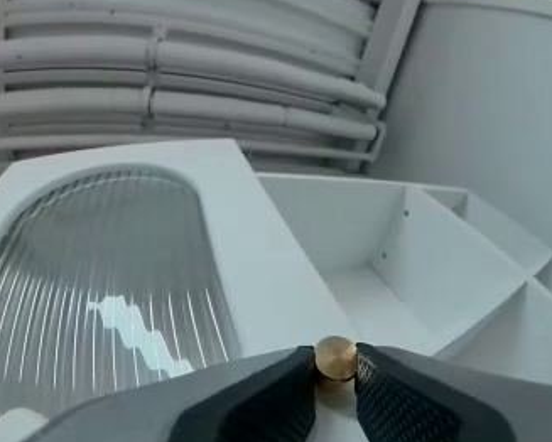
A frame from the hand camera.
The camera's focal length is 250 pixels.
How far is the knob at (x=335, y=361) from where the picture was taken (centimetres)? About 9.5 centimetres.
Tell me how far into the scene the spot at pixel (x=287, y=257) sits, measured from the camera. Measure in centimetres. About 15.2 centimetres.
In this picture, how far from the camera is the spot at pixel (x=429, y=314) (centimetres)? About 46.9 centimetres.
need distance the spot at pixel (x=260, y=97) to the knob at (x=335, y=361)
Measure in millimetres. About 1134 millimetres.
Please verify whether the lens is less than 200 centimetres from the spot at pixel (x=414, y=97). Yes.
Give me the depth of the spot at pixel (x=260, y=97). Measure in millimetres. About 1055 millimetres.
